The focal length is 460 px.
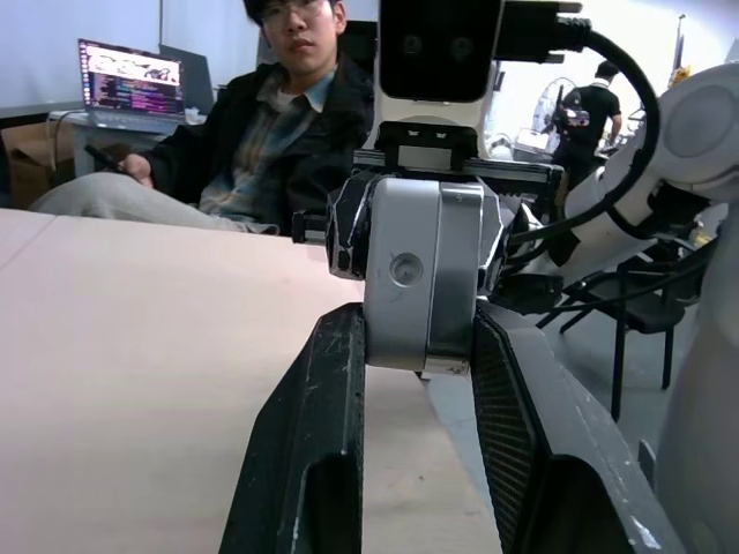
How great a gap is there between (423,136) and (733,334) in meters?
0.225

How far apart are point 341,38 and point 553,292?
87.7 cm

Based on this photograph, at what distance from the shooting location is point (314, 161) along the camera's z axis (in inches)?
37.24

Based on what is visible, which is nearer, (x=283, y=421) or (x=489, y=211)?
(x=283, y=421)

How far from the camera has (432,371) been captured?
9.5 centimetres

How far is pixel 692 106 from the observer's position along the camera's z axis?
25.0cm

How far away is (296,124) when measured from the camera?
3.180 ft

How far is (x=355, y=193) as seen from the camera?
122mm

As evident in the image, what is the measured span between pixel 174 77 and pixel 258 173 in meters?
0.709

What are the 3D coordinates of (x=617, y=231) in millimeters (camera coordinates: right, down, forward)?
(167, -32, 305)

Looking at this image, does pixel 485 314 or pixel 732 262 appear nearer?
pixel 485 314

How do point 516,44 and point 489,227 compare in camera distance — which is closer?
point 489,227

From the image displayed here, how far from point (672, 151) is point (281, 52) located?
0.860m

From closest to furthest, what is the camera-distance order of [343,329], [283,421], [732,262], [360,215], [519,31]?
[283,421], [343,329], [360,215], [519,31], [732,262]

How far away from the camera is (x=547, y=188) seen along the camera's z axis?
16.1 cm

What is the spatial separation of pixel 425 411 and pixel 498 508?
301 millimetres

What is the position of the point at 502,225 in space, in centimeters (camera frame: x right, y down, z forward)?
(3.4, -1.3, 11.6)

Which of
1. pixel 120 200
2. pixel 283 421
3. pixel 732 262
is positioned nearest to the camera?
pixel 283 421

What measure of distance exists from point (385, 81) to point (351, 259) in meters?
0.096

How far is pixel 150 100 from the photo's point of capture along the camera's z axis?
138.2 cm

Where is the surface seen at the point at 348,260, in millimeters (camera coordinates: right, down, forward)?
(-5, -4, 103)

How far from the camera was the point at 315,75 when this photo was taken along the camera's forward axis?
0.962 m

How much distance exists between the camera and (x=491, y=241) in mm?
107
